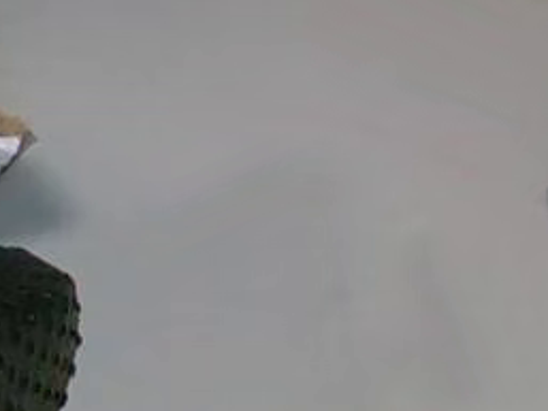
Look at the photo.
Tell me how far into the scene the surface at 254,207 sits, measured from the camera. 31.9 centimetres
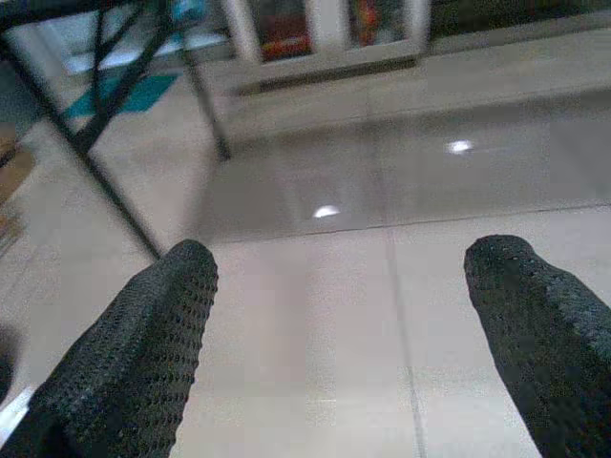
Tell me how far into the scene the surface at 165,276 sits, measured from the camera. 7.6 centimetres
